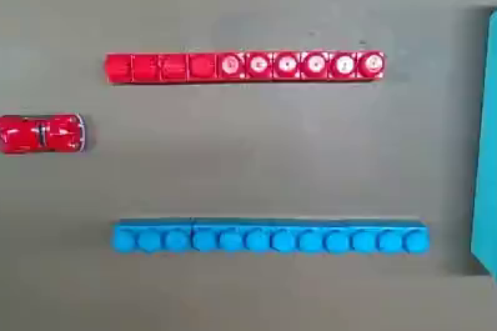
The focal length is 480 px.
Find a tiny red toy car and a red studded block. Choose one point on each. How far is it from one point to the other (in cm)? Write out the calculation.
Tiny red toy car: at (36, 136), depth: about 56.2 cm
Red studded block: at (245, 66), depth: about 52.8 cm
Difference across the image: about 25.5 cm
Depth difference = 56.2 - 52.8 = 3.4 cm
Distance = sqrt(difference across the image^2 + depth difference^2) = sqrt(25.5^2 + 3.4^2) = 25.7 cm
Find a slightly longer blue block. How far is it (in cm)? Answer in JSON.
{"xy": [271, 239], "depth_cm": 57.1}
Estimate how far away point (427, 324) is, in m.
0.646
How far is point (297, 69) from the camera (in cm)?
52.7
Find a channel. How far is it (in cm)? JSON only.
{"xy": [260, 148], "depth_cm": 59.6}
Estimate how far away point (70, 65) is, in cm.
57.7
